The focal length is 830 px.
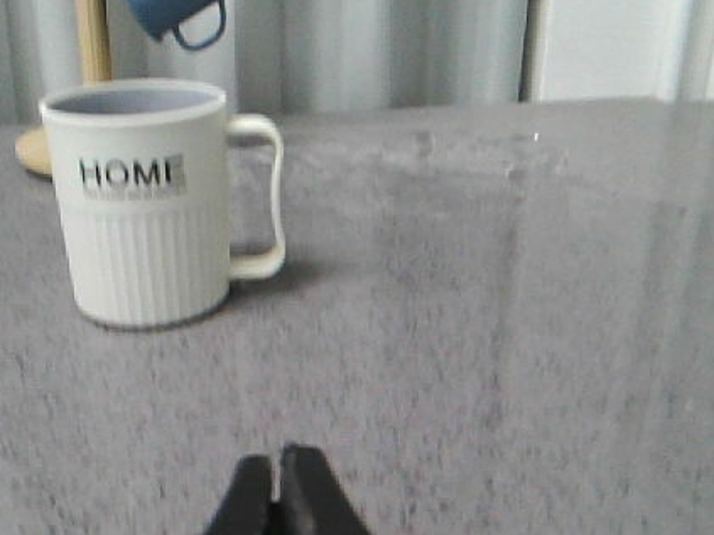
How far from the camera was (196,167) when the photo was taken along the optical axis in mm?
359

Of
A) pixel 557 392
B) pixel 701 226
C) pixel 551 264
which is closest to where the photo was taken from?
pixel 557 392

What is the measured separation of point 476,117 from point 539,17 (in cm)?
11.8

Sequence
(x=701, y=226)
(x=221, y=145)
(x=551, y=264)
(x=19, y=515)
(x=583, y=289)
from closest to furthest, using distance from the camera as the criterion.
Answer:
(x=19, y=515) < (x=221, y=145) < (x=583, y=289) < (x=551, y=264) < (x=701, y=226)

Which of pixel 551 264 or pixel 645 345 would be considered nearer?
pixel 645 345

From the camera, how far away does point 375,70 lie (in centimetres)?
79.4

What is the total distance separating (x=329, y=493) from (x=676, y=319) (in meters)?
0.339

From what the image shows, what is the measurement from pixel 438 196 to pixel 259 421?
285 mm

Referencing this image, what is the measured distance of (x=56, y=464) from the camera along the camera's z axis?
285 millimetres

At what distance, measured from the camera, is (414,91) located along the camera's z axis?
0.818m

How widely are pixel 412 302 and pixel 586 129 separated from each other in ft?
1.222

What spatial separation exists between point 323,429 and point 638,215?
303 mm

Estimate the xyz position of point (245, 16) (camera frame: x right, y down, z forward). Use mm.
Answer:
(-102, -228, 758)

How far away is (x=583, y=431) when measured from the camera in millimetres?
316

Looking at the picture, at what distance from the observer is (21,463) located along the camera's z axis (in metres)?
0.285

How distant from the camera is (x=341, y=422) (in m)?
0.316

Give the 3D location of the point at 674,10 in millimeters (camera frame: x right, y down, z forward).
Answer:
(284, -230, 792)

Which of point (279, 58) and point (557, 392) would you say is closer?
point (557, 392)

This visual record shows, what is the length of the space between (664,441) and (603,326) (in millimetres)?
89

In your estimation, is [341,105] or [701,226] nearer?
[701,226]

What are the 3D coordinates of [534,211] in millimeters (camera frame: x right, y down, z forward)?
(111, -35, 538)

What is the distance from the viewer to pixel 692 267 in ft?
1.508

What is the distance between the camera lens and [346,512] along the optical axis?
0.309 feet
